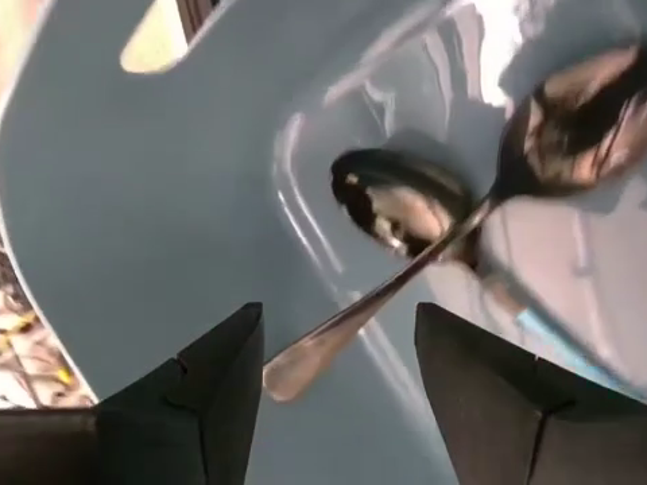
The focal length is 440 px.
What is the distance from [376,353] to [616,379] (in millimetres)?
85

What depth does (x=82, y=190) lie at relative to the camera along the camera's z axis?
12.1 centimetres

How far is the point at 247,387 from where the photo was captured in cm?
8.4

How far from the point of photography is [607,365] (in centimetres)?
15.2

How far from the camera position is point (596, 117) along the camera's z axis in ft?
0.367

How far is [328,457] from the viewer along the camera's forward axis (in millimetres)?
169

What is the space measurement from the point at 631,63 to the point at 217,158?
0.403 feet

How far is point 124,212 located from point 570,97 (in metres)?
0.129

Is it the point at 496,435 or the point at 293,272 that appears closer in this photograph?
the point at 496,435

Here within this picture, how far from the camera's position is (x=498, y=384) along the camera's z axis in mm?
70

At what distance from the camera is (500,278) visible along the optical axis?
15.6cm

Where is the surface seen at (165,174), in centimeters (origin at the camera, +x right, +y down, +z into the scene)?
(-5.2, -2.2, 14.1)

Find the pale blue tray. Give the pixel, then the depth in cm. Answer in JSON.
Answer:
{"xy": [134, 202], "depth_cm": 13.4}

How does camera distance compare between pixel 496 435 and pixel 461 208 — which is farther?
pixel 461 208

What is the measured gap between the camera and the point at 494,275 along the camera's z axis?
15.6cm

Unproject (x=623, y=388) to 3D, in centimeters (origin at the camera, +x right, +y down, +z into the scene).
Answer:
(10.2, 5.0, 15.2)

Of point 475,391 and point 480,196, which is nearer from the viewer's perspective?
point 475,391
